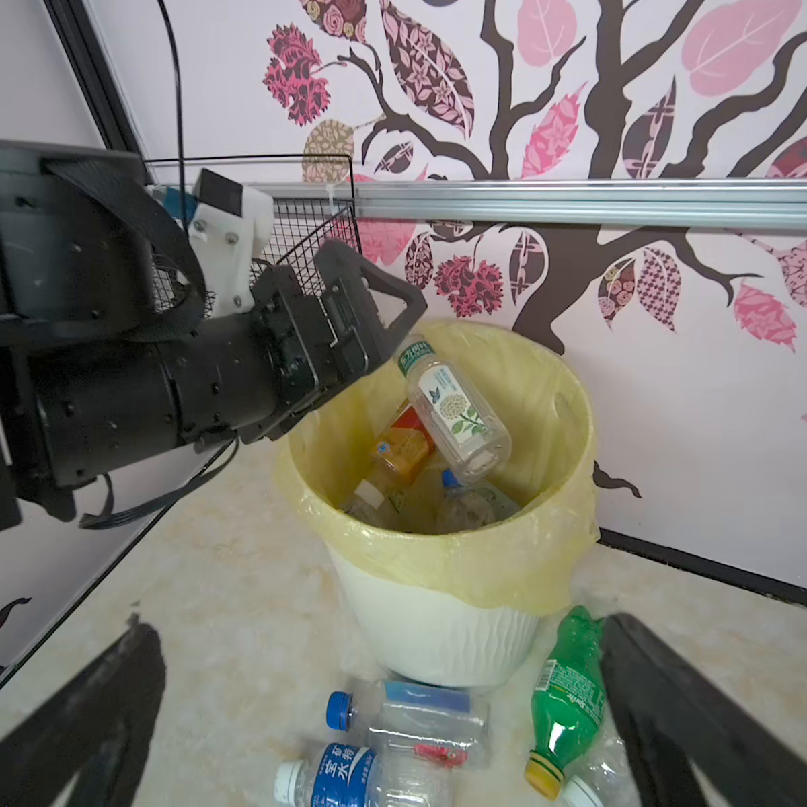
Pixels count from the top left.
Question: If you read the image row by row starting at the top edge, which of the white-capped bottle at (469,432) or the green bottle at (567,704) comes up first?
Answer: the white-capped bottle

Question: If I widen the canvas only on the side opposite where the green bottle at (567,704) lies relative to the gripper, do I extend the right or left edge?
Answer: left

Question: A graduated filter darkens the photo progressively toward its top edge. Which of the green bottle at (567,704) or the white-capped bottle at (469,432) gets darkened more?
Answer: the white-capped bottle

